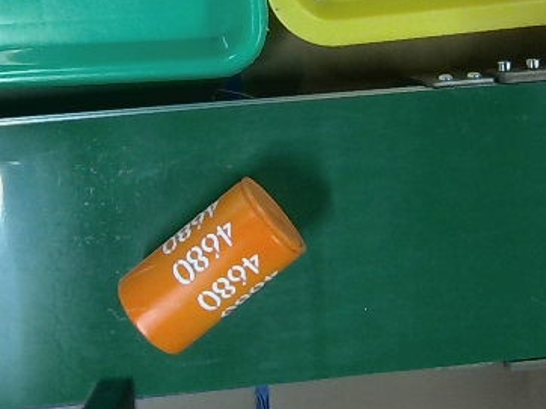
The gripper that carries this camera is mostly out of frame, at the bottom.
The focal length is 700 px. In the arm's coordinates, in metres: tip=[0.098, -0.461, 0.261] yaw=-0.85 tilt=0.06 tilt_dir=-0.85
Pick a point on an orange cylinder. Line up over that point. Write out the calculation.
Orange cylinder: pixel (240, 242)
Going straight down, the gripper lands at: (295, 209)
Offset right in the image ≈ -0.028 m
Offset up in the image ≈ -0.009 m
Image right, in the arm's axes = (cos(yaw), sin(yaw)) = (cos(-0.85), sin(-0.85)) = (0.660, -0.751)
Image up, in the arm's axes = (-sin(yaw), cos(yaw)) = (0.751, 0.660)
Move = offset right × image right + offset up × image up = -0.028 × (0.660, -0.751) + (-0.009) × (0.751, 0.660) = (-0.025, 0.015) m
Target = tip + move = (0.098, -0.461) + (-0.025, 0.015) = (0.073, -0.446) m
Distance to move = √((-0.025)² + 0.015²) = 0.029 m
Lined up before the move (within 0.02 m)? 0.029 ≥ 0.02, so no
